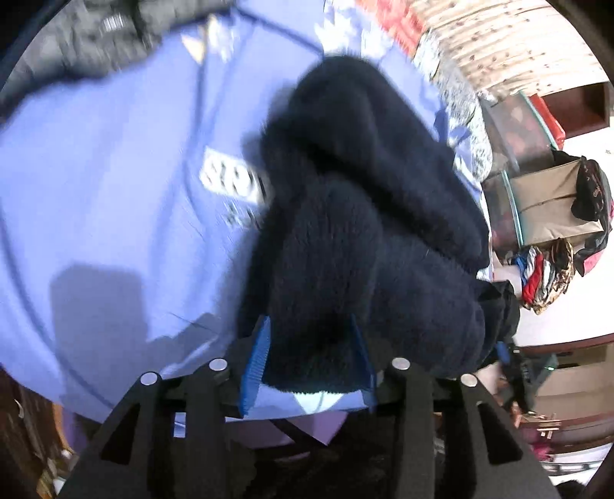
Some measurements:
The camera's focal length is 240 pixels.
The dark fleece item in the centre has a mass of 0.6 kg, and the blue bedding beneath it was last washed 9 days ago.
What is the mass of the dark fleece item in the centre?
The dark fleece item has a mass of 0.6 kg.
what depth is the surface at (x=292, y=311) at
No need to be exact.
131 mm
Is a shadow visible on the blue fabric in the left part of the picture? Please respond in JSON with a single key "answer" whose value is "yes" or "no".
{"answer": "yes"}
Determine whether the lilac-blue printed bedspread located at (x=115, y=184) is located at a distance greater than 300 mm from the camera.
no
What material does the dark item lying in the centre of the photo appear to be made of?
Fleece or a similar fuzzy fabric
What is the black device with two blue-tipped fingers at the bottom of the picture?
A robotic gripper
